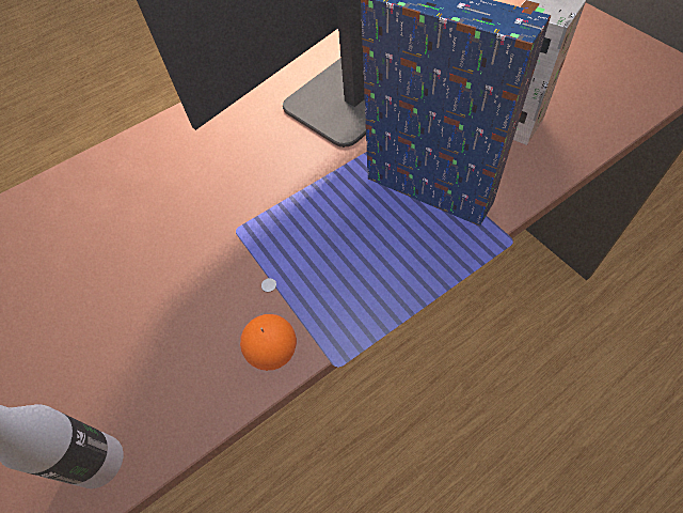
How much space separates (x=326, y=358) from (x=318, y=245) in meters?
0.176

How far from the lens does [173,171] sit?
83.2cm

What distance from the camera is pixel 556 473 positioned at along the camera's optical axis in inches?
47.12

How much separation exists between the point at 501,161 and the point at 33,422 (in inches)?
23.02

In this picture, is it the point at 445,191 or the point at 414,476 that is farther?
the point at 414,476

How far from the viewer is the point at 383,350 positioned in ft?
4.574

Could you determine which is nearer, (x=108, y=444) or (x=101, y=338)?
(x=108, y=444)

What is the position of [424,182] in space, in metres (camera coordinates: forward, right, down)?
(0.720, 0.121, -0.108)

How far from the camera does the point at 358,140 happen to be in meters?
0.833

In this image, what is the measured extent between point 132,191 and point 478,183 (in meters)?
0.550

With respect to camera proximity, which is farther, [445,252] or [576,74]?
[576,74]

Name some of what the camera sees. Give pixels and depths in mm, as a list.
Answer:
- monitor (254, 48): 661 mm
- box (446, 96): 578 mm

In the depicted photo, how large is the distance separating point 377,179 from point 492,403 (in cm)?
80.0

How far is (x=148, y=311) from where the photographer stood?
69.4 cm

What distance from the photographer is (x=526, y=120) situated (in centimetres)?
76.9

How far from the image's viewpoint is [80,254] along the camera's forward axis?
75.4cm

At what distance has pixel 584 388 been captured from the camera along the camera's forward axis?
4.261ft

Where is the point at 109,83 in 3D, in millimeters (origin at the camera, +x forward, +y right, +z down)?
(2110, -992, -736)
